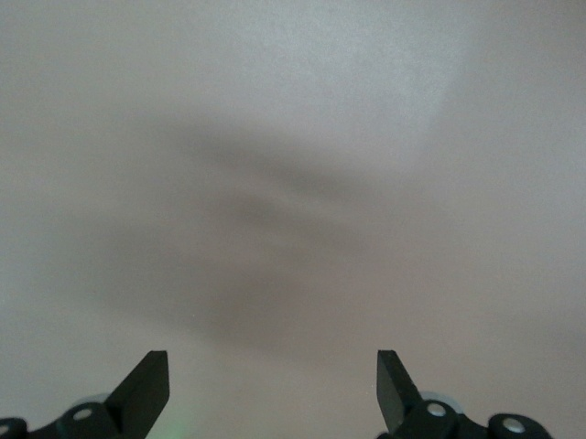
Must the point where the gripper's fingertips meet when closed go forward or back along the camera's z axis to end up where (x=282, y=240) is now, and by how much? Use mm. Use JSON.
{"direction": "forward", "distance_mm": 293}

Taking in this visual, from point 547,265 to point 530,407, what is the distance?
246 millimetres

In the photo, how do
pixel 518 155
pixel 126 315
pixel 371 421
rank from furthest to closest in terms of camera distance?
pixel 371 421
pixel 126 315
pixel 518 155

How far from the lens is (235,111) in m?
0.41

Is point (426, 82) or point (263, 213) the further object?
point (263, 213)

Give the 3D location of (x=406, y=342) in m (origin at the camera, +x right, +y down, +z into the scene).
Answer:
(0.160, 0.171, 0.508)

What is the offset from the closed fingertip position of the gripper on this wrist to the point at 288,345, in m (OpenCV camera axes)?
(0.000, 0.115, 0.350)

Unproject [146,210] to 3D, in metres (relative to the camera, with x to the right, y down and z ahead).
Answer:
(-0.190, -0.016, 0.450)

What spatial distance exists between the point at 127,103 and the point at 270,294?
11.63 inches

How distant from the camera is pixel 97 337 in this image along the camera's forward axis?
52.1cm

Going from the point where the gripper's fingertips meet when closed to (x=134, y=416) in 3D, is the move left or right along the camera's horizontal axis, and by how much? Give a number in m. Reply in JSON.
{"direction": "left", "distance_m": 0.045}

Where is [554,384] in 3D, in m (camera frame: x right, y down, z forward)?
(0.387, 0.241, 0.526)

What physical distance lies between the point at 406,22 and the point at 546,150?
0.722 feet

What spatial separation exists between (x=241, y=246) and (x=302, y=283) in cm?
9.7

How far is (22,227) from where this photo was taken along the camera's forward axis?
462 mm

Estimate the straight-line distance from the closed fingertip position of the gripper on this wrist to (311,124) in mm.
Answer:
302

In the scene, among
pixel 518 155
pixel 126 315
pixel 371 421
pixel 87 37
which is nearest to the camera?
pixel 87 37

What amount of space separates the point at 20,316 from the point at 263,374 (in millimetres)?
364

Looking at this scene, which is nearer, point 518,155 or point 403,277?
point 518,155

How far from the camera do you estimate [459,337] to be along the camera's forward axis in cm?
50.2

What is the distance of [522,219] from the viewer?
1.439 feet

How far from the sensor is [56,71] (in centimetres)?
39.4

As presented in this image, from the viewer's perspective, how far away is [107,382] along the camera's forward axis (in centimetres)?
55.1

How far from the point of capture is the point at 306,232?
453mm

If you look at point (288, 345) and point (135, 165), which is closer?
point (135, 165)

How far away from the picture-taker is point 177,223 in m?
0.45

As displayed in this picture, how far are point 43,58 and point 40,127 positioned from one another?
77 millimetres
